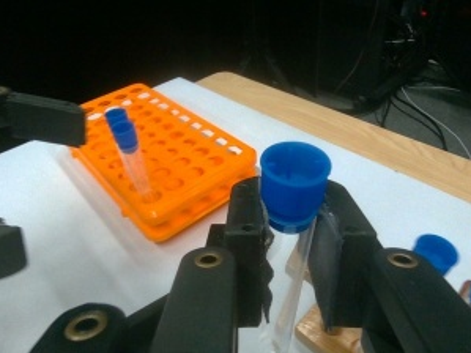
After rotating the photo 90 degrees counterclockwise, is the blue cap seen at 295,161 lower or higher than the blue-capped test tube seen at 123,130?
higher
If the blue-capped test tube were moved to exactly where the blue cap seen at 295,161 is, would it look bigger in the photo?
yes
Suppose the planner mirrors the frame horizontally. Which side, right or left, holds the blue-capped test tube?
right
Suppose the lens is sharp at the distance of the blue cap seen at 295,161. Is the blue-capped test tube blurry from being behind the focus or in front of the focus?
behind the focus
